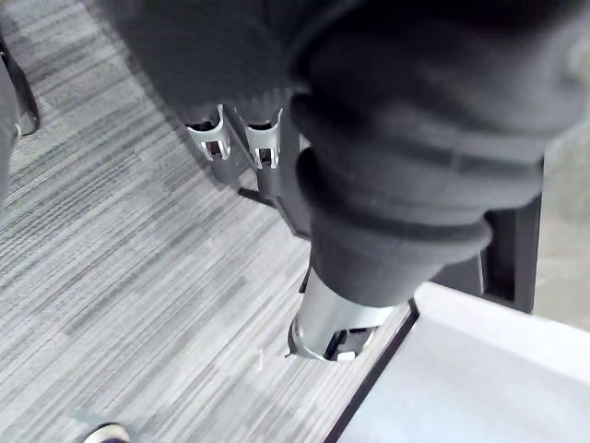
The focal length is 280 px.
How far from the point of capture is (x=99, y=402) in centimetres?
66.6

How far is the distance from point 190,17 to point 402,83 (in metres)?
0.05

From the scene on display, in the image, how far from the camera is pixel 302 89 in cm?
7.3

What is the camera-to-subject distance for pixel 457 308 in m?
1.19

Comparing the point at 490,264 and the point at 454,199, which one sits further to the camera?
the point at 490,264

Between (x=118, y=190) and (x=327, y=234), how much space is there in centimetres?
63.5

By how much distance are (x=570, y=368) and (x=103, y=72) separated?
1.60m

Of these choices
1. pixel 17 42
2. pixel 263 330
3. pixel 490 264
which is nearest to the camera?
pixel 490 264

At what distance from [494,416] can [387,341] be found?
464 mm

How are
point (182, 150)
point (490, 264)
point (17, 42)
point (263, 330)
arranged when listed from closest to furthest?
1. point (490, 264)
2. point (17, 42)
3. point (182, 150)
4. point (263, 330)

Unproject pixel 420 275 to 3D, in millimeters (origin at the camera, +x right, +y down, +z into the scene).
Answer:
(48, 18, 112)

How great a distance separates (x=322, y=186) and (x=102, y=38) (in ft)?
2.18

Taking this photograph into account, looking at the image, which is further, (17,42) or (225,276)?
(225,276)

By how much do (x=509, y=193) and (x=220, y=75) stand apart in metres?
0.09

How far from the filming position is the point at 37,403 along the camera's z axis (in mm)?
590

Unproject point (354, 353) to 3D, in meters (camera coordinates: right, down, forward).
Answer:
(0.036, 0.084, 0.192)

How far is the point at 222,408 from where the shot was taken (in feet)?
2.82

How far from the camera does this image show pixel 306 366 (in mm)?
1005

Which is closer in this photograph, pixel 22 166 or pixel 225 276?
pixel 22 166

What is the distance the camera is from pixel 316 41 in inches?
2.50

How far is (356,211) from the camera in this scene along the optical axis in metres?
0.10

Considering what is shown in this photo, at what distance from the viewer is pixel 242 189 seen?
76.5 cm

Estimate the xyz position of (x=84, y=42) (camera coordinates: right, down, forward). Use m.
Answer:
(-0.396, -0.342, 0.507)
